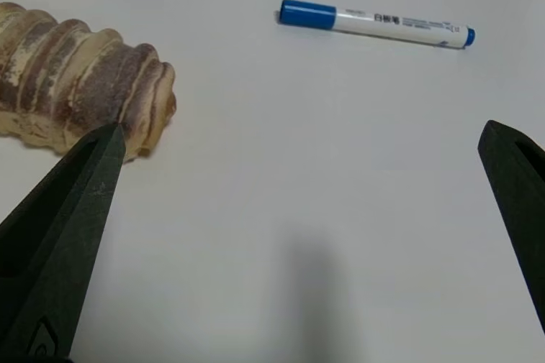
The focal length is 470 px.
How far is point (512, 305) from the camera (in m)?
0.213
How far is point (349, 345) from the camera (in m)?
0.188
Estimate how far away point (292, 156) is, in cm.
25.4
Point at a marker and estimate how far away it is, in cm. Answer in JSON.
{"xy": [299, 14], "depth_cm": 33.0}
